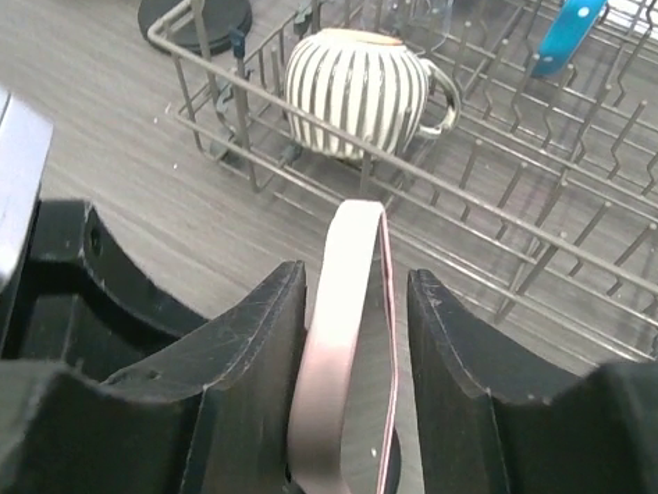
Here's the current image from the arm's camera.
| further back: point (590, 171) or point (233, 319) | point (590, 171) |
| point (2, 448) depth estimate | 1.3 inches |
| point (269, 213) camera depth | 17.7 inches |
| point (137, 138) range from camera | 19.0 inches |
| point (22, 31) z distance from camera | 21.2 inches |
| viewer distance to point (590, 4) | 14.1 inches |
